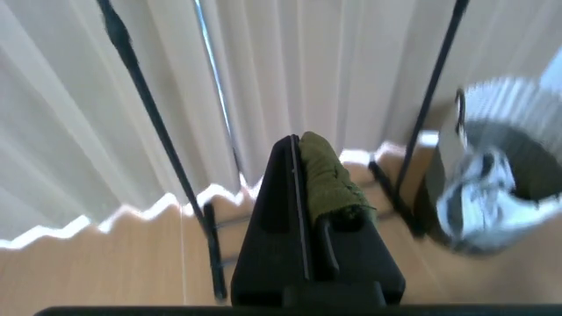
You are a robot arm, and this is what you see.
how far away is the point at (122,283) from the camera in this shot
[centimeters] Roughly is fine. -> 100
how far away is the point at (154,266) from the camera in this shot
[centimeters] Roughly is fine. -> 104
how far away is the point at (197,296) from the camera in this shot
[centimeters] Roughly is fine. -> 95
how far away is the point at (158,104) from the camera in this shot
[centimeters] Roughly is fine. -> 86
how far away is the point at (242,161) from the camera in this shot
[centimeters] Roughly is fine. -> 110
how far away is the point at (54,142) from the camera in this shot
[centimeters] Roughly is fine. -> 89
